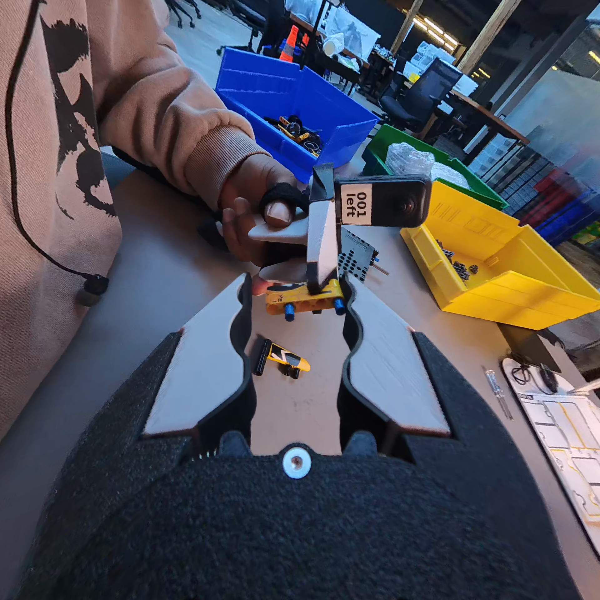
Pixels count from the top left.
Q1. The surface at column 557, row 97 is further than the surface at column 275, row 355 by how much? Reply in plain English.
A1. The gap is 377 centimetres.

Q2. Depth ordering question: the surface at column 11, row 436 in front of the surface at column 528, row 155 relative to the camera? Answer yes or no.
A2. Yes

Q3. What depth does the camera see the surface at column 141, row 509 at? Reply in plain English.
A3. The depth is 5 centimetres.

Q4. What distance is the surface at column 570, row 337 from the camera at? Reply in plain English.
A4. Estimated at 240 centimetres.

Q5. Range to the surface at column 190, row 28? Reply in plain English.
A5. 318 centimetres or so.

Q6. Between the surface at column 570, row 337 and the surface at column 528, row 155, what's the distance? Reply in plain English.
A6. roughly 365 centimetres

